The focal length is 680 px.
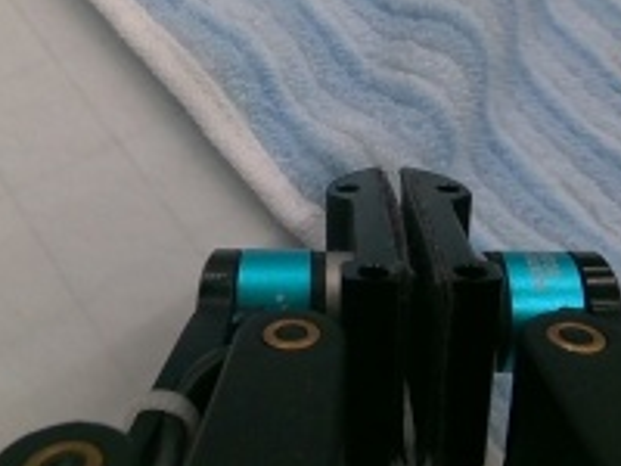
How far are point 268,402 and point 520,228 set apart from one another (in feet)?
0.227

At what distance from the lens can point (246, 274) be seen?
8.4 centimetres

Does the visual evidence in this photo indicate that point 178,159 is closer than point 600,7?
Yes

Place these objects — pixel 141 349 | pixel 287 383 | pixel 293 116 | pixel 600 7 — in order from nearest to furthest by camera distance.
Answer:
pixel 287 383, pixel 141 349, pixel 293 116, pixel 600 7

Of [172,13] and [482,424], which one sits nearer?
[482,424]

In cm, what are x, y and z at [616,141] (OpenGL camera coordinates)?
(6.6, 2.0, -14.2)

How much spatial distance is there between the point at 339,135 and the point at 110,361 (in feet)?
0.194

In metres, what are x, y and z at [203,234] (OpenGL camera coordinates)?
(-0.018, 0.000, -0.117)

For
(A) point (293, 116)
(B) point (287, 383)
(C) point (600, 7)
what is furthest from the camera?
(C) point (600, 7)

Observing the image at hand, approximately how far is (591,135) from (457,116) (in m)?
0.030

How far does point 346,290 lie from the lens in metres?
0.077

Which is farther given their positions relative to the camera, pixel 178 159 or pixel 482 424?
pixel 178 159

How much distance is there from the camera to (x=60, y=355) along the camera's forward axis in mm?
103

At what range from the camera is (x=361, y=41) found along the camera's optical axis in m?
0.144

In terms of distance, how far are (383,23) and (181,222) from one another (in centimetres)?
6.7

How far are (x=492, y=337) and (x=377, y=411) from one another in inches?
0.63

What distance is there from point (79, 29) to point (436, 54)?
75 millimetres

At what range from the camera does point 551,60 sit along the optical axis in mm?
152

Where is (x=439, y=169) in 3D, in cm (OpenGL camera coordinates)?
(2.5, 1.3, -13.1)

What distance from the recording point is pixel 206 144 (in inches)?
4.96

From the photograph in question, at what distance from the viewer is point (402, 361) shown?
0.080 metres

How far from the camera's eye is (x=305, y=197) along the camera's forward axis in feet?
0.394

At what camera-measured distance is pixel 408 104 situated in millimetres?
139
